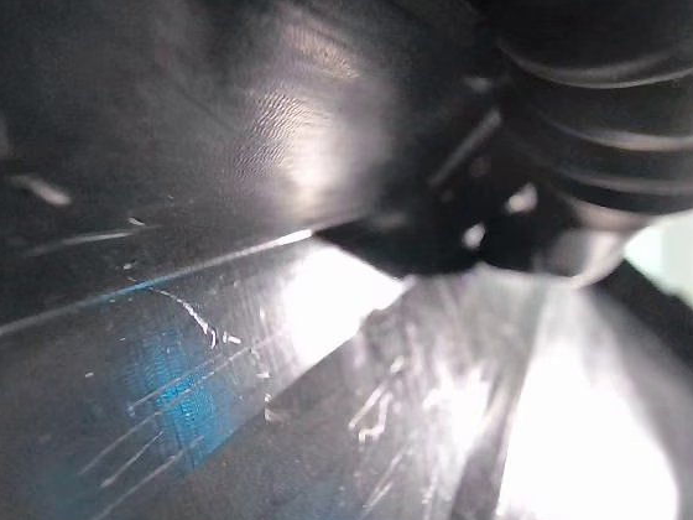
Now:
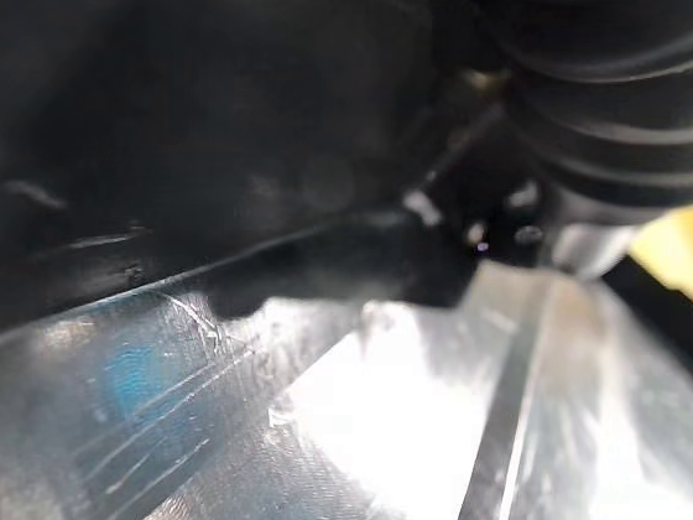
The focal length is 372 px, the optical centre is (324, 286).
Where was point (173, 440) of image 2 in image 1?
moved
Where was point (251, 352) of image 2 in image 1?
moved
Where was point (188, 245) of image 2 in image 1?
moved
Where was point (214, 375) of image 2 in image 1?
moved
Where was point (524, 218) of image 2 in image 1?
on the gripper
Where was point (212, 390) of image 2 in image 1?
moved
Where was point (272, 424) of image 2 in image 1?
moved
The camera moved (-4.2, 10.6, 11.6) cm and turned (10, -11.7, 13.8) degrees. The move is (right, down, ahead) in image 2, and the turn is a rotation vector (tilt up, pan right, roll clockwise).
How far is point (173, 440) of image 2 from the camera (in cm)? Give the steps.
Same point in image 1: it moved, so can't triangulate
Depth ≈ 7.0 cm
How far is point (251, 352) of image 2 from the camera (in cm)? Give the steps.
Same point in image 1: it moved, so can't triangulate
Depth ≈ 8.5 cm
